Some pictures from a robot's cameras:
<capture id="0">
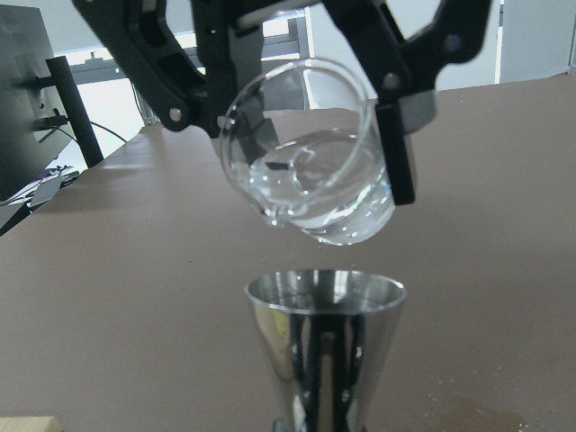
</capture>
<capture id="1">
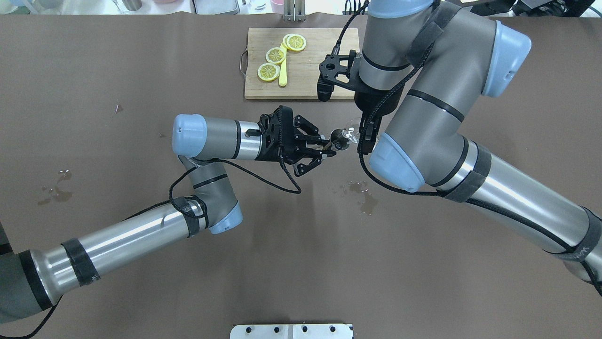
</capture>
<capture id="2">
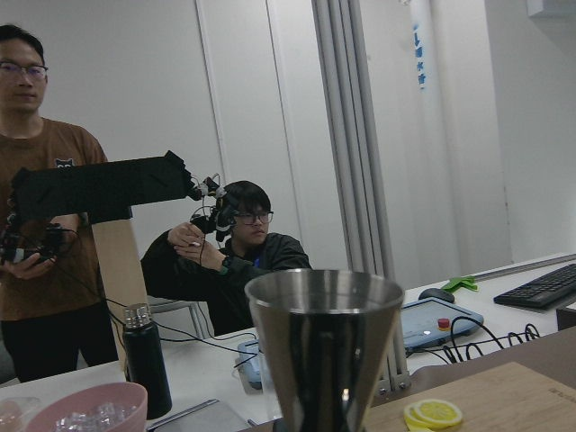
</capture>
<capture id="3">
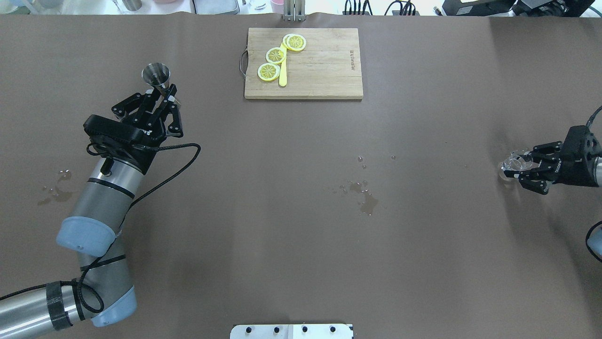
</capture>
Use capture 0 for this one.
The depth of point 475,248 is 0.454 m.
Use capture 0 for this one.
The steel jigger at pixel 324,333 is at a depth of 0.105 m.
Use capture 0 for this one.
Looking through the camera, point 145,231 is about 0.606 m away.
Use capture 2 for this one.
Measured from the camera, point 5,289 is 1.346 m away.
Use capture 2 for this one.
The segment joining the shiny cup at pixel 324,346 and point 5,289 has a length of 1.490 m.
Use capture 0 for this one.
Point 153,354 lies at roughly 0.377 m from the camera.
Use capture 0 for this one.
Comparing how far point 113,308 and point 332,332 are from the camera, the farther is point 113,308.
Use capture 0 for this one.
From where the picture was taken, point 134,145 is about 1.052 m away.
